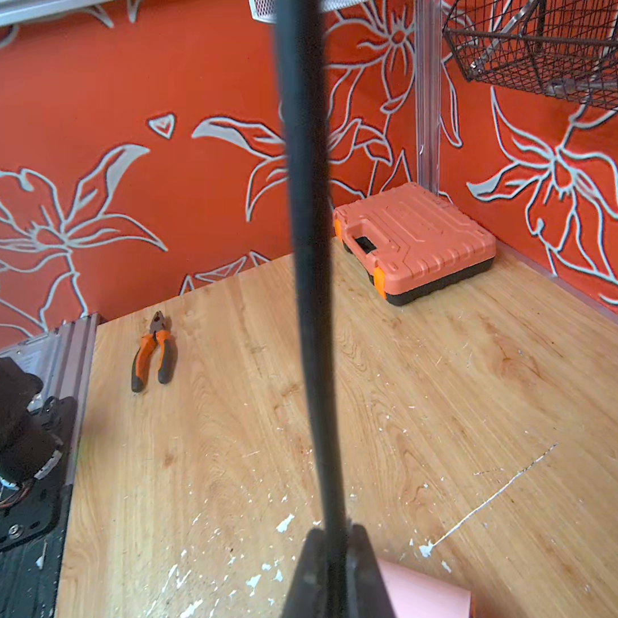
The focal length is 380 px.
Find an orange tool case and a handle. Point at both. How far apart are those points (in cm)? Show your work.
Orange tool case: at (419, 246), depth ~ 60.4 cm
Handle: at (140, 369), depth ~ 57.7 cm
Gap in the image plane ~ 46.5 cm
Depth gap = 60.4 - 57.7 = 2.7 cm
Distance = sqrt(gap in the image plane**2 + depth gap**2) = sqrt(46.5**2 + 2.7**2) = 46.6 cm
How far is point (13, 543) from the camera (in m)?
0.417
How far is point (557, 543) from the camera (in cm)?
33.7
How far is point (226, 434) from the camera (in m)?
0.481
